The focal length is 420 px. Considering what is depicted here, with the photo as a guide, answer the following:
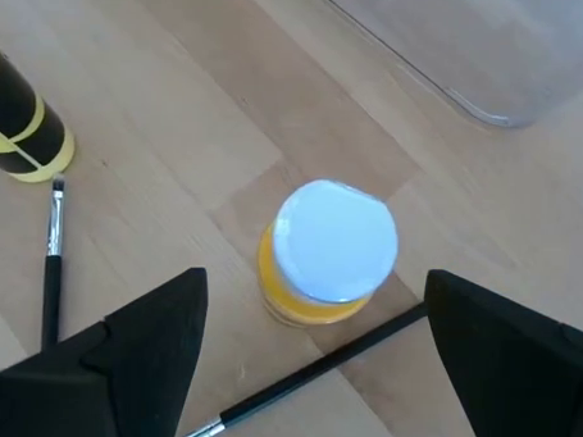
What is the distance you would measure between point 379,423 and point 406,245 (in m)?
0.08

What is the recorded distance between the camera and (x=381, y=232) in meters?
0.09

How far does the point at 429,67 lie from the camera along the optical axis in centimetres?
22.1

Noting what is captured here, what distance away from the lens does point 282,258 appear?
0.09 meters

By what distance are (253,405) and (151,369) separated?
4.15 inches

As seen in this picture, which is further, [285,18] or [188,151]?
[285,18]

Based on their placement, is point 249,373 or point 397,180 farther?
point 397,180

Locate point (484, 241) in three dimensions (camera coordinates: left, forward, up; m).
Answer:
(-0.090, 0.195, -0.011)

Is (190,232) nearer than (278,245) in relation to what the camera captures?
No

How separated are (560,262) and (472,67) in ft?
0.36

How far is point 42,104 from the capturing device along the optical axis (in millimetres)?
167

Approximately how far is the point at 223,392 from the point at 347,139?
12.9 centimetres

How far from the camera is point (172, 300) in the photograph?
8.3cm

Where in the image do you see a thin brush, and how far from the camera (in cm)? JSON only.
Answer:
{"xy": [297, 381], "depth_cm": 16.9}

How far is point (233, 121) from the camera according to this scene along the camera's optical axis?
0.20 metres

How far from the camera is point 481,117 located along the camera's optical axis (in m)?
0.21

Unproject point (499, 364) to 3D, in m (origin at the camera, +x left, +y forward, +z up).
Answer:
(-0.038, 0.078, -0.027)

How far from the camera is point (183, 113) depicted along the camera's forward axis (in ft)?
0.67
